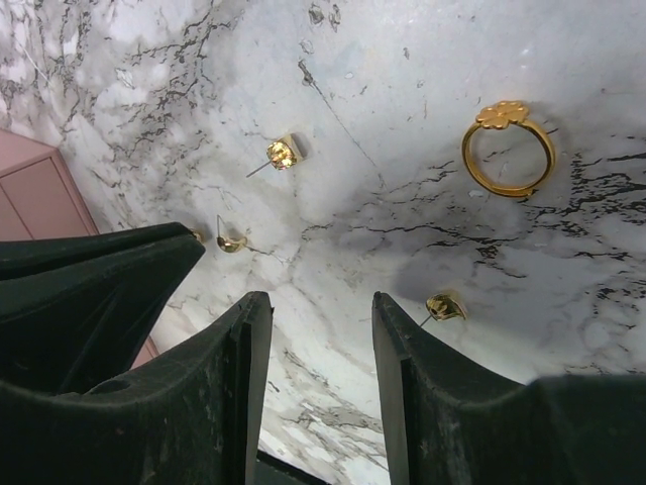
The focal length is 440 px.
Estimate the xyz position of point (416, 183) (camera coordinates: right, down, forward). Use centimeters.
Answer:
(2.7, -1.7, 12.4)

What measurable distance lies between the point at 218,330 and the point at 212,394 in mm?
26

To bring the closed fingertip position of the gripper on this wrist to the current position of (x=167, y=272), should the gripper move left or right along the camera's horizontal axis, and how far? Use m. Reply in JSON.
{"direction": "left", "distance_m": 0.067}

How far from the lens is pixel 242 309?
12.3cm

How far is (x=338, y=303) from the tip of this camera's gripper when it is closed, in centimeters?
3.0

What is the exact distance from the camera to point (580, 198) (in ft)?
0.323

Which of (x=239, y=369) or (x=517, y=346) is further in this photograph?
(x=517, y=346)

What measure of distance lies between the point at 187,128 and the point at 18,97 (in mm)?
161

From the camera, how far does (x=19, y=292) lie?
0.152 metres

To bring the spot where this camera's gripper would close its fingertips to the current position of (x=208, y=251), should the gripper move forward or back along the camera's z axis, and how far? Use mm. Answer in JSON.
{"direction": "forward", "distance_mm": 73}

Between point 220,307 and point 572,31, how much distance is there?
0.214m

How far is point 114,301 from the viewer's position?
0.181m

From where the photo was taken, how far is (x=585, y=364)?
0.398 ft

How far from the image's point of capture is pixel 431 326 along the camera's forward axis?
152 mm

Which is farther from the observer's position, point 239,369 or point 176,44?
point 176,44

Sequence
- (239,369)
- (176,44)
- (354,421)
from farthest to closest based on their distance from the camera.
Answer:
1. (354,421)
2. (176,44)
3. (239,369)

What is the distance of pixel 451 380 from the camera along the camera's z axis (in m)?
0.073

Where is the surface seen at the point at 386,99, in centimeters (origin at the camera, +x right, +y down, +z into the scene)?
(1.7, -3.8, 11.6)

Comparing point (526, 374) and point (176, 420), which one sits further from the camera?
point (526, 374)

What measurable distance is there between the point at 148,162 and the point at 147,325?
0.252 feet

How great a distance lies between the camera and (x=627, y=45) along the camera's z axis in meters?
0.079

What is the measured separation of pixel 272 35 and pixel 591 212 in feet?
0.320

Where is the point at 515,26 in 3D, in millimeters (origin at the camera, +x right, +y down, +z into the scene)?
(40, -44, 88)

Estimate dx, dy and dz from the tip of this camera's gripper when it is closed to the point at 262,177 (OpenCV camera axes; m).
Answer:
(-0.021, -0.044, 0.015)

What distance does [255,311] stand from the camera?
121 millimetres

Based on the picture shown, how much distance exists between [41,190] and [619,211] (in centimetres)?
29.5

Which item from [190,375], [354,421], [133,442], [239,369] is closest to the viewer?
[133,442]
